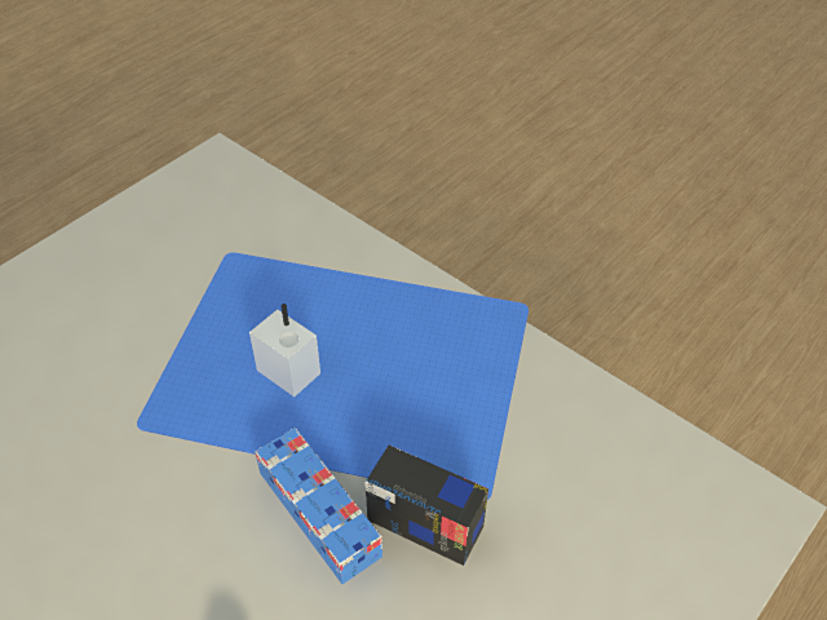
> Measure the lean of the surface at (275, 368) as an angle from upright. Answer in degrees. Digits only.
0
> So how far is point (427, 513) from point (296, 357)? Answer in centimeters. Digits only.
26.8
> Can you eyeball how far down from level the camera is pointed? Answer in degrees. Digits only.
48
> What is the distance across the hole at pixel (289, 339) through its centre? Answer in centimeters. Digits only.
2.4
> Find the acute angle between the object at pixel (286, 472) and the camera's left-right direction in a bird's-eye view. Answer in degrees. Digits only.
53
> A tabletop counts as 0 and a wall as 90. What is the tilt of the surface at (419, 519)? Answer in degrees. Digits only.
90
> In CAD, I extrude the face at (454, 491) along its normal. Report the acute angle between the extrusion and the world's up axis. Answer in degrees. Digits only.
0
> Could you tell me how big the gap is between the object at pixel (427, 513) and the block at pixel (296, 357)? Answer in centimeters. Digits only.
17.6
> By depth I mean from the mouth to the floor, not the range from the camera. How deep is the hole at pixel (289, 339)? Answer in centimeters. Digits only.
0.7
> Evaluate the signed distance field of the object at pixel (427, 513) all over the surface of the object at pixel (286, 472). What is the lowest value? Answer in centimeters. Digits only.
1.3
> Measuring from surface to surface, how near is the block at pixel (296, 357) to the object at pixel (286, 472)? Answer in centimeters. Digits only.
8.0
